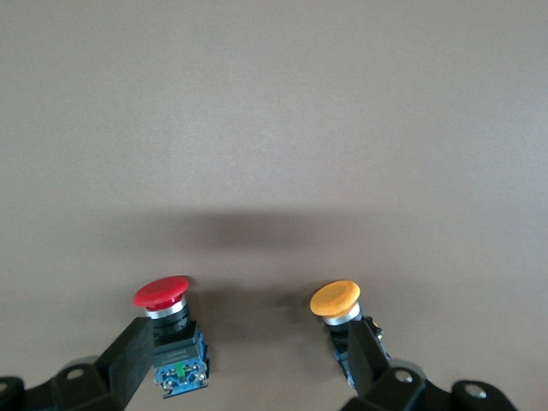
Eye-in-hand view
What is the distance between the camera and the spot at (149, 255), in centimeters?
About 25.3 centimeters.
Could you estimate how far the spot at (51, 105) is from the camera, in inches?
It's roughly 9.4 inches from the lens.
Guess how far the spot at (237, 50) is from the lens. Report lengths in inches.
It's about 9.7 inches away.
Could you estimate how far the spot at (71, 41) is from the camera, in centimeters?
Estimated at 23.7 centimeters.
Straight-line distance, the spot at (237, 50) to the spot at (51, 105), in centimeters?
Approximately 14.0 centimeters.
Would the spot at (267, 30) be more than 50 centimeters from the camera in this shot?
no
